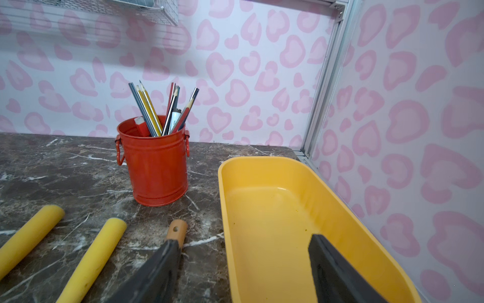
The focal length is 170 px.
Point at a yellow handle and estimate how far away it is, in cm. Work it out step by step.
Pixel: (98, 254)
Opposite edges: (83, 257), (102, 269)
Size in pixels = √((102 - 83)² + (269 - 257)²) = 22 px
Physical size ≈ 2.3 cm
Distance = focal length × physical size / size in pixels = 170 × 2.3 / 22 = 17.8 cm
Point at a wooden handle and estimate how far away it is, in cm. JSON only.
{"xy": [177, 229], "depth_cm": 21.9}
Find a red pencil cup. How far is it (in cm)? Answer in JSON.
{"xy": [155, 157], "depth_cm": 24.2}
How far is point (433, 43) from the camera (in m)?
0.263
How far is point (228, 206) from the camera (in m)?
0.291
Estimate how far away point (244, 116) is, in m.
0.513
